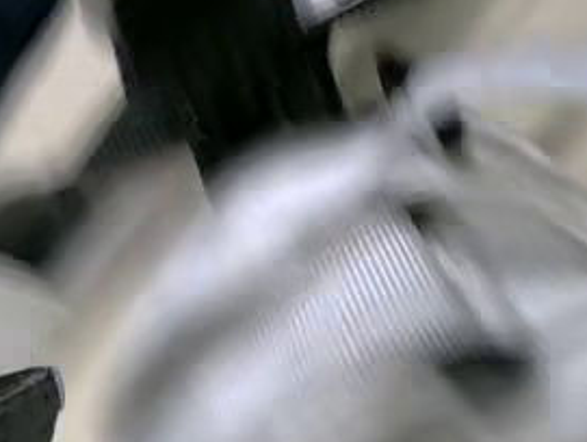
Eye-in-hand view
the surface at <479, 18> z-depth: 25.4 cm
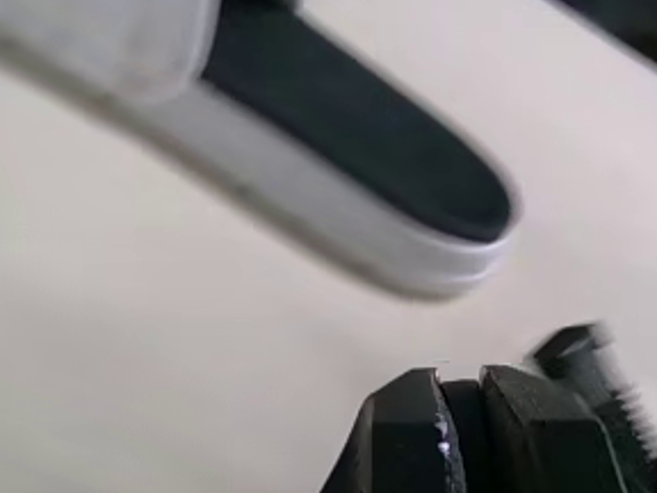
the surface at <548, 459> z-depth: 7.0 cm
